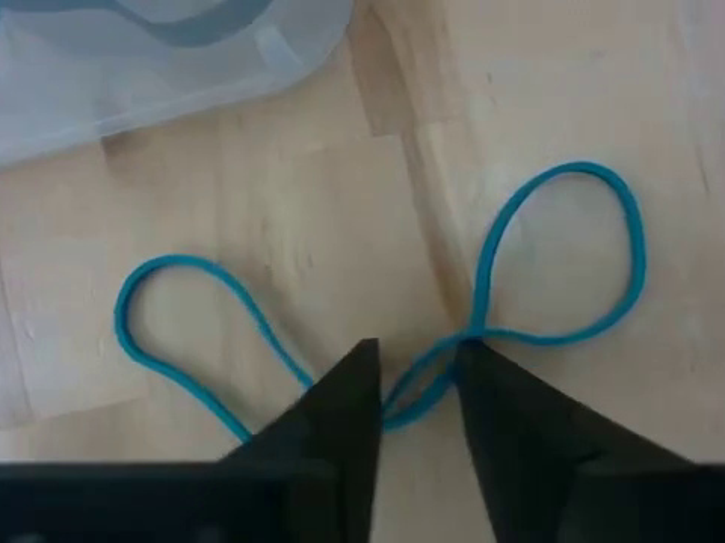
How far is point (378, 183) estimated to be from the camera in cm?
9.6

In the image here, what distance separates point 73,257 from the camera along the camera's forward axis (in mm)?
104

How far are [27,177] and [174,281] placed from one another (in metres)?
0.04

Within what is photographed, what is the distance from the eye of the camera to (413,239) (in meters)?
0.10

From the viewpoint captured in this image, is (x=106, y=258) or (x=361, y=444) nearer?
(x=361, y=444)

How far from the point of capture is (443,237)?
3.73 inches

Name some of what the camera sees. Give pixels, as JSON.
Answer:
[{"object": "teal rubber band", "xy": [553, 258]}]

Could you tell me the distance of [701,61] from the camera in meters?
0.09

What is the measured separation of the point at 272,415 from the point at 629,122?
0.09 m

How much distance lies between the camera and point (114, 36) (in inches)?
4.00

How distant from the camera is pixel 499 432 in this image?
3.13 inches

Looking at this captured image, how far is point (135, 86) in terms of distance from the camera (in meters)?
0.10

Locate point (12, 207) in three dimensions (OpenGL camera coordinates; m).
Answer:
(-0.074, 0.014, -0.105)

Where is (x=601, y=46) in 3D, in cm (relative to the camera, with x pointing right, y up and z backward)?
(4.5, 4.3, -9.1)

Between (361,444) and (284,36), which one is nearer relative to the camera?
(361,444)

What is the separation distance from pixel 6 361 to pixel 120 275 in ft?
0.10

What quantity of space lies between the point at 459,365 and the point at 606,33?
69 millimetres
